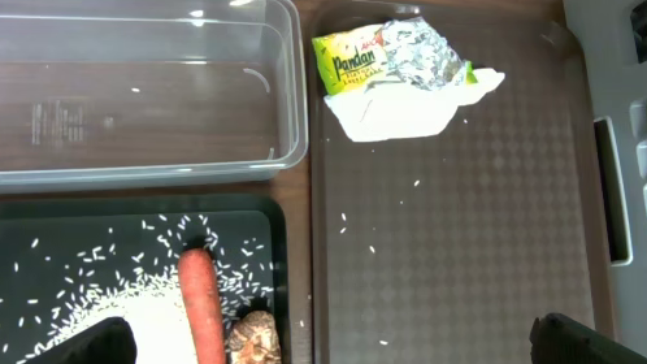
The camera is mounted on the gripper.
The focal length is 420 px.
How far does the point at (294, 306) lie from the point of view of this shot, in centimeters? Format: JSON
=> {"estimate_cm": 36.5}
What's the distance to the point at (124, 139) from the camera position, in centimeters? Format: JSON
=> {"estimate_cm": 36.7}
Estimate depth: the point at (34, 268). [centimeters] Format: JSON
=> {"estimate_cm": 33.8}
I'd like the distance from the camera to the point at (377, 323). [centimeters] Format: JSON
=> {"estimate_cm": 37.4}
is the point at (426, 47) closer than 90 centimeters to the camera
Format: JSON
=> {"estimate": true}
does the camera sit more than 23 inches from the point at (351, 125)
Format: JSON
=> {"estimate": false}
